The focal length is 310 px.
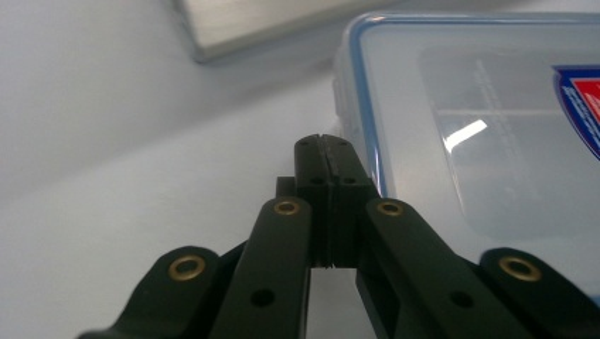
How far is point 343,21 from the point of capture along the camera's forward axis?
0.231 m

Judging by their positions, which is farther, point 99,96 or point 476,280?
point 99,96

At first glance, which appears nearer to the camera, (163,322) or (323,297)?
(163,322)

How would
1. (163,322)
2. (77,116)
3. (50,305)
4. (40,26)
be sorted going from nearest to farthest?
(163,322) → (50,305) → (77,116) → (40,26)

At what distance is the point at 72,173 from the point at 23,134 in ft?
0.140

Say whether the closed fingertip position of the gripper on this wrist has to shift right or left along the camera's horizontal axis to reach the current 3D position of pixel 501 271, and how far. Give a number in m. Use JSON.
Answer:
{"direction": "right", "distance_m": 0.030}

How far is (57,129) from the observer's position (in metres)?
0.177

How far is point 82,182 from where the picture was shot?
162 mm

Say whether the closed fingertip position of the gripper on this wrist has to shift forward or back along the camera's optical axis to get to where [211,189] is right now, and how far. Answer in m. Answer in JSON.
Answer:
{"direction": "forward", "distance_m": 0.052}

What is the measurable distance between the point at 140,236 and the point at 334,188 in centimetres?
11.2

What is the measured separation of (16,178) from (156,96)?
3.32 inches

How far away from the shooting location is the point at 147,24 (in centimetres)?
21.9

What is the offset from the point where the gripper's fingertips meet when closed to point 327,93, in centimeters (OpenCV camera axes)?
(0.8, -5.1, 8.6)

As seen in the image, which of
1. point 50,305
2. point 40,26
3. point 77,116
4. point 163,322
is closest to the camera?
point 163,322

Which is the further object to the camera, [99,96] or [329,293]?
[99,96]

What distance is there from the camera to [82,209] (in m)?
0.155

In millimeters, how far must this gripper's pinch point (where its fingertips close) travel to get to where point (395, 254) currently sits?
52

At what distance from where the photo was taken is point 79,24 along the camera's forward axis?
0.215m

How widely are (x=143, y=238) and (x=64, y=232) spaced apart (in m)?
0.039

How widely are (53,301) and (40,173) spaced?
70mm

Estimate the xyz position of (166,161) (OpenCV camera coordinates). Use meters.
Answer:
(-0.074, -0.004, 0.170)

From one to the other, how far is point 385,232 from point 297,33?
0.187 meters

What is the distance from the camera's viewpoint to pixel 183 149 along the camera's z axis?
17.4 cm

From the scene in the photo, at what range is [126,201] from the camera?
158mm

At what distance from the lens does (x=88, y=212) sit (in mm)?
155

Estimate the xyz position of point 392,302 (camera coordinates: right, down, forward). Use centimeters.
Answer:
(2.0, 2.9, 6.6)

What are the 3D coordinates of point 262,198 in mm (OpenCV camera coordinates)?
(-20, 15, 163)
